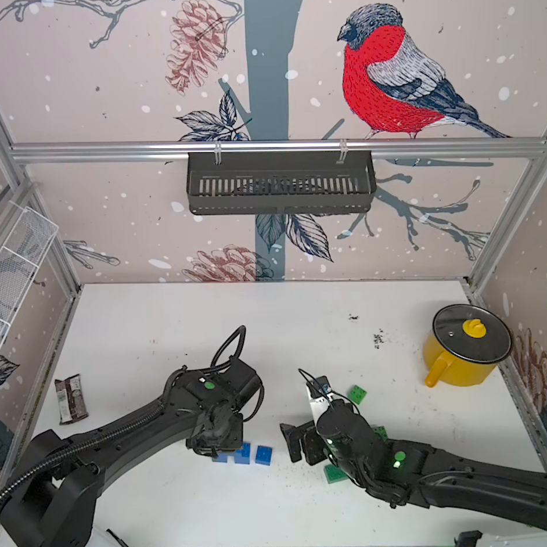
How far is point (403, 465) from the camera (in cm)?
58.7
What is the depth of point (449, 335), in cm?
95.1
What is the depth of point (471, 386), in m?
1.01
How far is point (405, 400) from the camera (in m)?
0.99
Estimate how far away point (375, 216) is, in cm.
111.9
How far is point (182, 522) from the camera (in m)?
0.83
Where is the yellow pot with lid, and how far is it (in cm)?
(467, 344), 94.5 cm
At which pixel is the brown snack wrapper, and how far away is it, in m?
(70, 398), 0.982 m
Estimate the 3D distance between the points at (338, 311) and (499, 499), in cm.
71.0
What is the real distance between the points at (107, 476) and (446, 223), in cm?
104.3
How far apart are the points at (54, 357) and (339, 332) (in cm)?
76.9
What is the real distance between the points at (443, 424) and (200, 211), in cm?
72.3
